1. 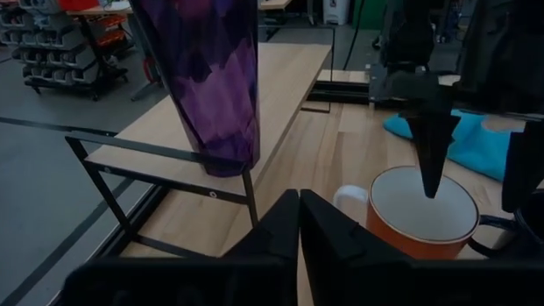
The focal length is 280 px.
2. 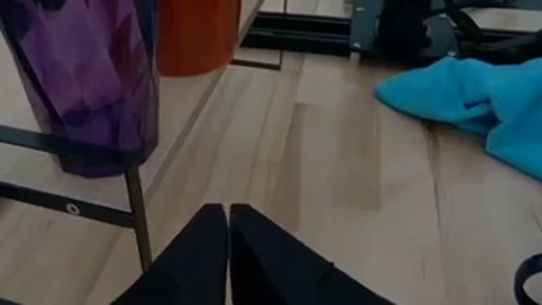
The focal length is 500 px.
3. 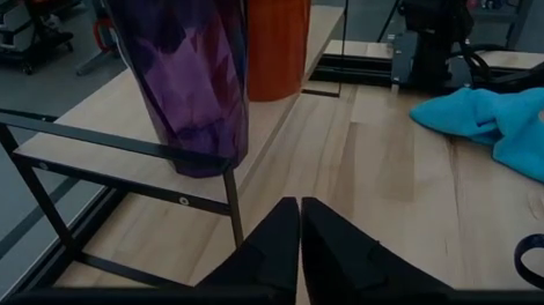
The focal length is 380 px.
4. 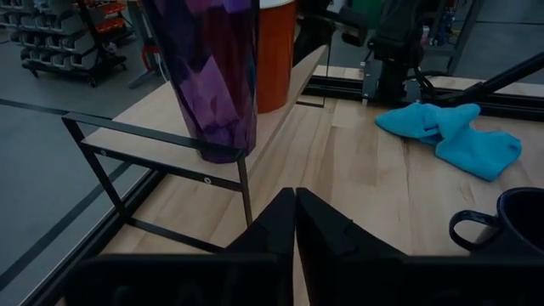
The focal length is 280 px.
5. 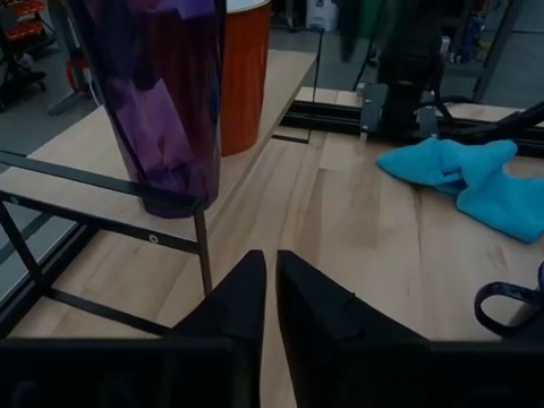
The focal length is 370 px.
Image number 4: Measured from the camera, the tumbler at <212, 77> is 20.0 cm away.
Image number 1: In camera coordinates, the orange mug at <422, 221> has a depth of 24.3 cm.
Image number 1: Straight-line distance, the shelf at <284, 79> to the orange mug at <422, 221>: 27.4 cm.
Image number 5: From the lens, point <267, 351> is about 33.6 cm away.
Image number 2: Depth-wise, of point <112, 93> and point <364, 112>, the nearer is point <112, 93>.
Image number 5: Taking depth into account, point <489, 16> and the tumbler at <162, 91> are 398.1 cm apart.
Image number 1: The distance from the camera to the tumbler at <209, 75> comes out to 19.4 cm.
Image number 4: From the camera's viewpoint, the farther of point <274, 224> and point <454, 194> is point <454, 194>.
